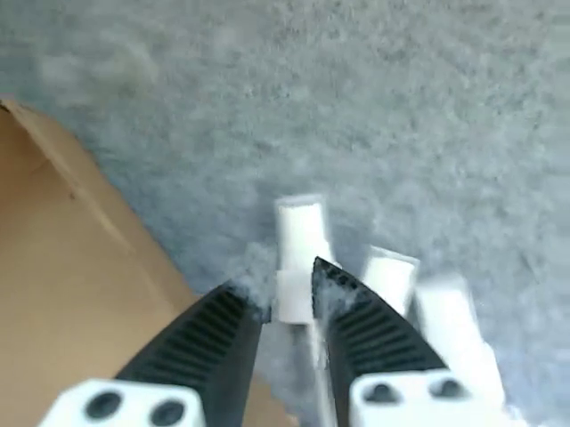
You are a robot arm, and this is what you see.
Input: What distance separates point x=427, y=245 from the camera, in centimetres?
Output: 14.4
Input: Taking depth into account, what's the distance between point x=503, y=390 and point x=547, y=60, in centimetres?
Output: 11.9
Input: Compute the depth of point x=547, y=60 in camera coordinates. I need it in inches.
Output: 5.7
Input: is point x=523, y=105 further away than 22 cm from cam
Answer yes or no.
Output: no
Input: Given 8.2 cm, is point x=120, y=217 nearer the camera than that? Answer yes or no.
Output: no
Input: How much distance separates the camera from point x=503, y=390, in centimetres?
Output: 14.3
